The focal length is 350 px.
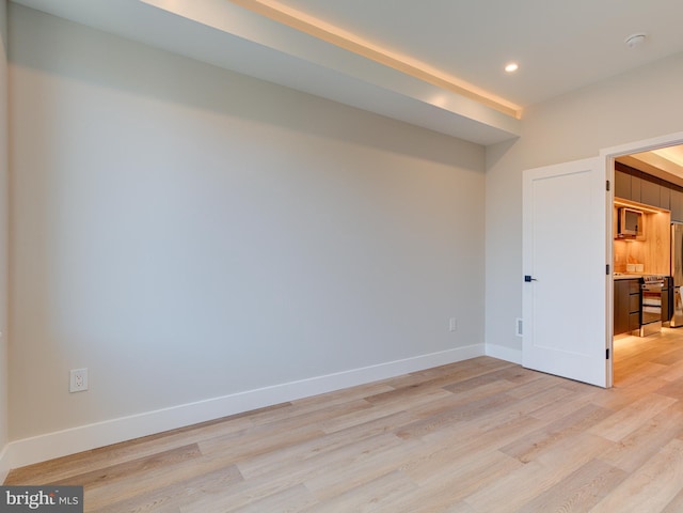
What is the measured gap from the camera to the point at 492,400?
9.29ft

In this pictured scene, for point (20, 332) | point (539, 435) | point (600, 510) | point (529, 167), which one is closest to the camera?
point (600, 510)

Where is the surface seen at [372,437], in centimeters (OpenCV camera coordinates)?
(20, 115, 225)

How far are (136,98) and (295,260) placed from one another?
1500mm

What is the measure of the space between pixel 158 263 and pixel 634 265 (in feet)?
24.5

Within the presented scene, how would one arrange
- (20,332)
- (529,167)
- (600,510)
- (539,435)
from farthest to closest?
(529,167)
(539,435)
(20,332)
(600,510)

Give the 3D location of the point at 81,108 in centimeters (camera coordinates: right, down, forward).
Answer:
(-152, -87, 208)

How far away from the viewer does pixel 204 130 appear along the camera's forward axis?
8.06 ft

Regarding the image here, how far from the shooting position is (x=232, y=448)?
2123mm

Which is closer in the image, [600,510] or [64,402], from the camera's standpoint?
[600,510]

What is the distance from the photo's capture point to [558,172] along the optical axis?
3.41 metres

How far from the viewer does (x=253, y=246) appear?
2.64 meters

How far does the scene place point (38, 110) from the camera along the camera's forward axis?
1967 millimetres

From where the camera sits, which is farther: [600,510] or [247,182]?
[247,182]

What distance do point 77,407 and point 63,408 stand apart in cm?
6

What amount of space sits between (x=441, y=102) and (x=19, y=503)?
12.1 ft

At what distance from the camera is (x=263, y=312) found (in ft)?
8.83

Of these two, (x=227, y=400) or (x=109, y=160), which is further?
(x=227, y=400)

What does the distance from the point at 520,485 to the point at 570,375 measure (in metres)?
2.01

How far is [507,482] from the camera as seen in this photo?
179 centimetres

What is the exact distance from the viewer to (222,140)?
99.3 inches

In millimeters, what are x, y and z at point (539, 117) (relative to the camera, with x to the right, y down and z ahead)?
(2058, -1448, 3686)

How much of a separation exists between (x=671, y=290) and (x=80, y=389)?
796 cm
